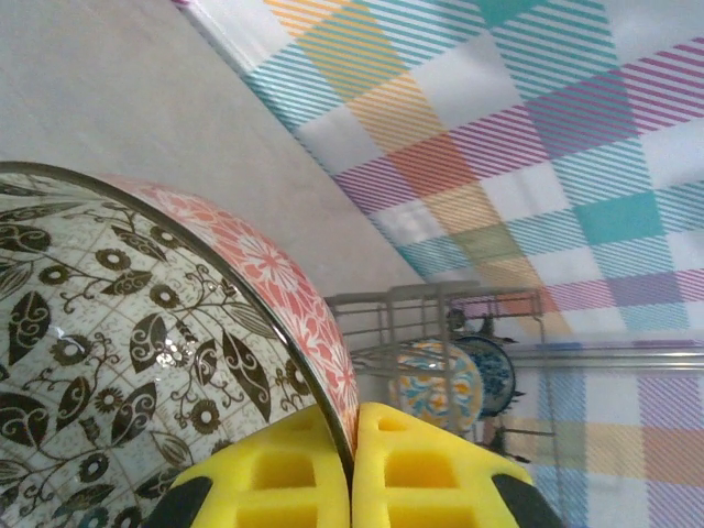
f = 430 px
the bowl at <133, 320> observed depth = 0.14m
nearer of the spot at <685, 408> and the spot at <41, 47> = the spot at <41, 47>
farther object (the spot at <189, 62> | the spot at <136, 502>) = the spot at <189, 62>
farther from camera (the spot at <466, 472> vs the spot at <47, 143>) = the spot at <47, 143>
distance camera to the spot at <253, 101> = 0.50m
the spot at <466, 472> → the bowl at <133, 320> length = 0.12m
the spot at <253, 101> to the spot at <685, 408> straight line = 0.84m
